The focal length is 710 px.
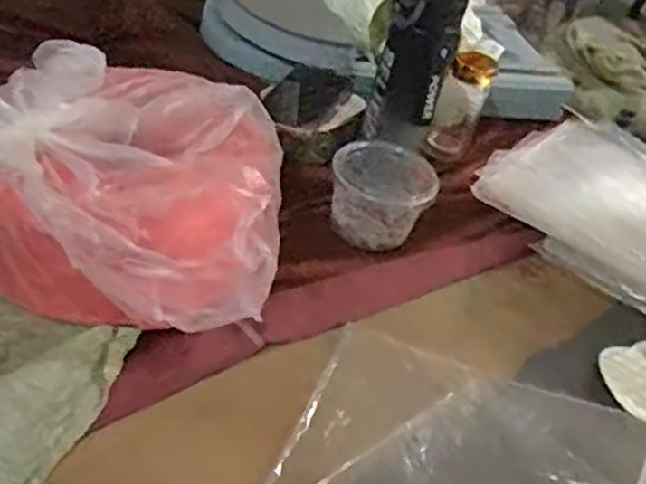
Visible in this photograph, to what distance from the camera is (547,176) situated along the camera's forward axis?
886mm

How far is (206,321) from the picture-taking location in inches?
23.00

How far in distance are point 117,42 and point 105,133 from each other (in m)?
0.48

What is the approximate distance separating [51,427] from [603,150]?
77.9cm

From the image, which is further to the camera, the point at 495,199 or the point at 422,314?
the point at 495,199

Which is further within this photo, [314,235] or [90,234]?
[314,235]

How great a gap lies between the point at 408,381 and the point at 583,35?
2300 millimetres

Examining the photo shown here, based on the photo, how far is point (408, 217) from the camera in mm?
779

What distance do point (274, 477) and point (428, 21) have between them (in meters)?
0.49

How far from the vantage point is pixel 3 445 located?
1.593ft

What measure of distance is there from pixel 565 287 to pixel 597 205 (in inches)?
6.67

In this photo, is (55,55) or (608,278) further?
(608,278)

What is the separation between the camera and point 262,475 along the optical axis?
532 mm

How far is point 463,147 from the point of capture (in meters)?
0.96

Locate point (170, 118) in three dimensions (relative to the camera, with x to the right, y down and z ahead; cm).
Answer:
(-14.1, -11.3, 65.2)

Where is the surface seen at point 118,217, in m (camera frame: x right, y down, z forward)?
(-0.155, -0.018, 0.527)

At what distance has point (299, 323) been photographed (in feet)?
2.15

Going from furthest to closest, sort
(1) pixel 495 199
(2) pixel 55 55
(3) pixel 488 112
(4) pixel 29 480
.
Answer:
1. (3) pixel 488 112
2. (1) pixel 495 199
3. (2) pixel 55 55
4. (4) pixel 29 480

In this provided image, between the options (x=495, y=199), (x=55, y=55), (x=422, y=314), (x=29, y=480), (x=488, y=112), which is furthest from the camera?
(x=488, y=112)

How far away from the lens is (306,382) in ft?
2.00

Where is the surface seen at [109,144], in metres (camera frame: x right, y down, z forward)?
(-0.180, -0.082, 0.590)

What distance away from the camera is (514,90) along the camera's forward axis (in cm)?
101.4

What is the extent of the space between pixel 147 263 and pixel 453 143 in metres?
0.55
